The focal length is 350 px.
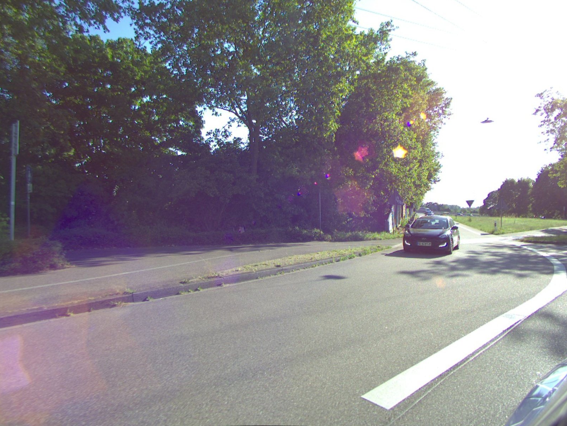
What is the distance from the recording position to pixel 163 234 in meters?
14.4

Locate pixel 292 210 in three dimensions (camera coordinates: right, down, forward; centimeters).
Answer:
(49, -13, 2003)

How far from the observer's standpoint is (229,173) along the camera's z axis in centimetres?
1651

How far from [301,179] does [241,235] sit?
5520mm

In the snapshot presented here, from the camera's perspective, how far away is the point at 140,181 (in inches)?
618

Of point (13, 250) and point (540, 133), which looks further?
point (540, 133)

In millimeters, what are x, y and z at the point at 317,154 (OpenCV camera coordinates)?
(1973, -3291, 20572)

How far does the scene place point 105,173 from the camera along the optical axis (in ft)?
53.8

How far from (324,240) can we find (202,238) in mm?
6601

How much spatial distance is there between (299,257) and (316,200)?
1214 centimetres

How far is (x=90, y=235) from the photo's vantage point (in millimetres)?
13053

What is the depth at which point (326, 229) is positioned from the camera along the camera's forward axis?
21978 millimetres

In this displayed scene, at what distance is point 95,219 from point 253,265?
9447 mm

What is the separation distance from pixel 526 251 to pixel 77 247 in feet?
56.4

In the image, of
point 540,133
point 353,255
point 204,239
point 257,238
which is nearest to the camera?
point 353,255

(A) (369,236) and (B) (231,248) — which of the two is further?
(A) (369,236)

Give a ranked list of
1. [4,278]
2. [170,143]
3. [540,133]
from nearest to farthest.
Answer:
[4,278], [170,143], [540,133]

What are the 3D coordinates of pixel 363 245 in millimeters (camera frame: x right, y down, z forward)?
(3639, 1400, 16269)

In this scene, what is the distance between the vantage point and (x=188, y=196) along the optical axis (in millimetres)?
16210

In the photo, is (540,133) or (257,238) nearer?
(257,238)

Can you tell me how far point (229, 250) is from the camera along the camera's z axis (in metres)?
12.6

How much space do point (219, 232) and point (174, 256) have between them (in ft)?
17.5

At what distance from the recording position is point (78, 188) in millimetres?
13721
